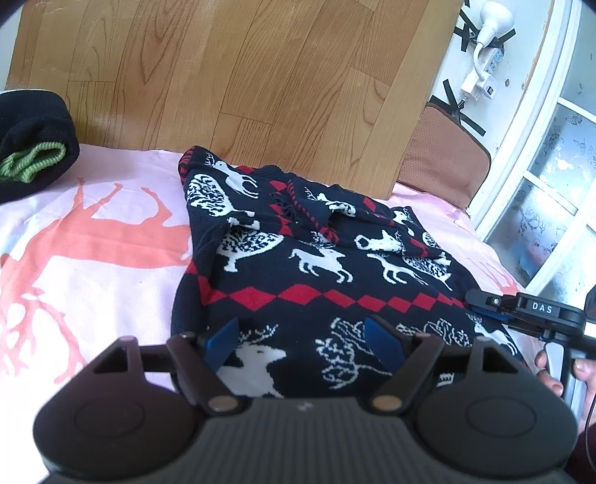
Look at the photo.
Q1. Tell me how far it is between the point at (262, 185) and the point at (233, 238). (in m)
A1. Around 0.113 m, point to point.

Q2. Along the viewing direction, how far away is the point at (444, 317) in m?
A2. Around 0.220 m.

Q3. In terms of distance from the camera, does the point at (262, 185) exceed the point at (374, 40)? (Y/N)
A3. N

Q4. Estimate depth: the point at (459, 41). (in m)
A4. I'd estimate 0.361 m.

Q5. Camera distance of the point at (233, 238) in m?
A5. Approximately 0.201 m.

